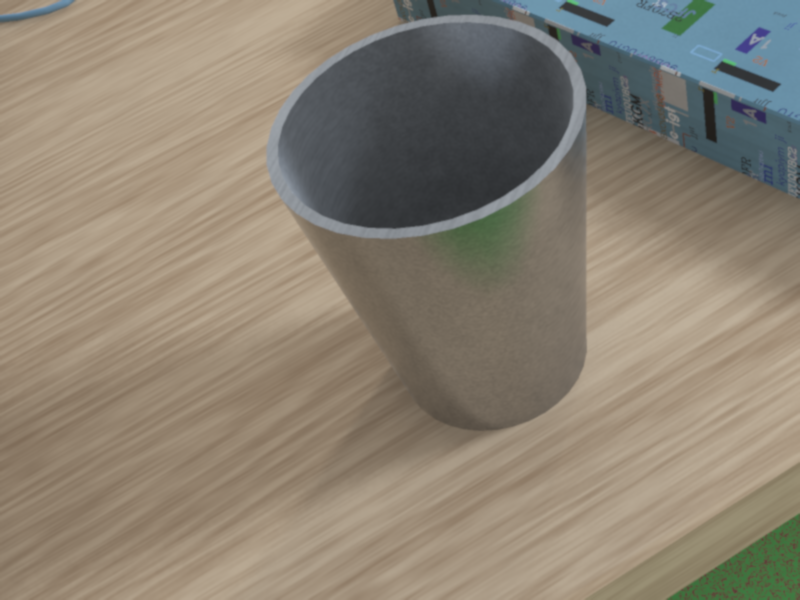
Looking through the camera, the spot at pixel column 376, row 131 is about 34 cm away.
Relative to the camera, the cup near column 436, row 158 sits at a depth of 35 cm.
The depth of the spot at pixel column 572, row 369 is 34 cm.
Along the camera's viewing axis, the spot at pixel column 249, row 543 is 34 cm out.
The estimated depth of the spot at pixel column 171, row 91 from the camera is 49 cm.
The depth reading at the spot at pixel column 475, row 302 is 29 cm.
